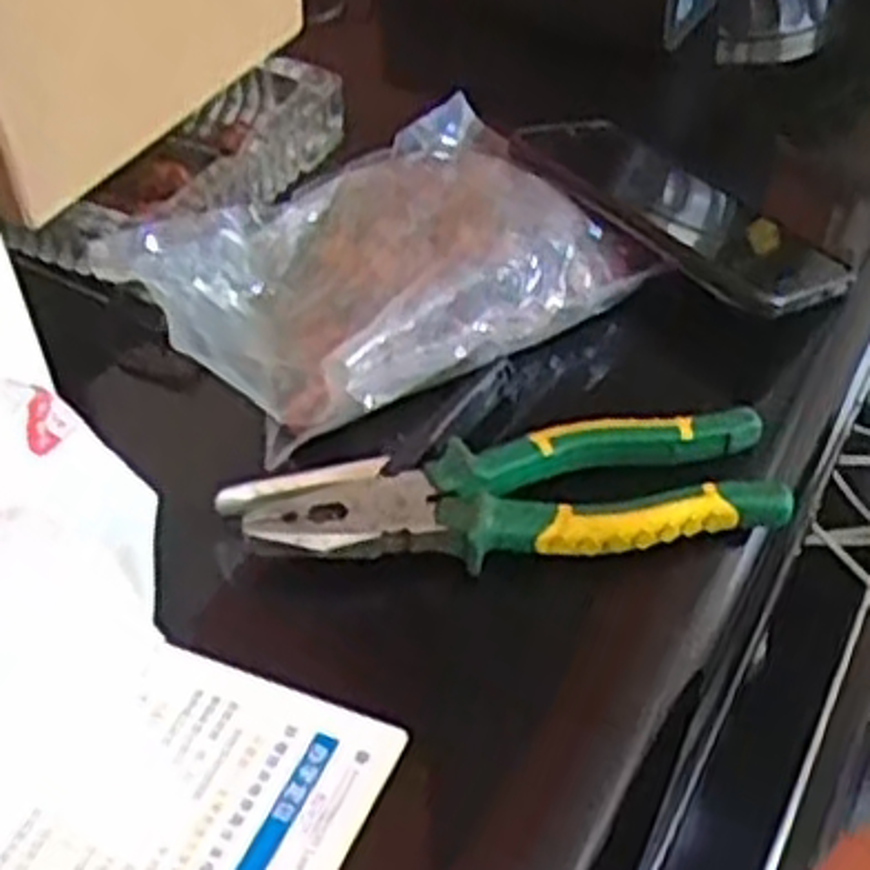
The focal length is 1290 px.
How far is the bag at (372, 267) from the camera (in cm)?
54.6
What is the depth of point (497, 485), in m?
0.464
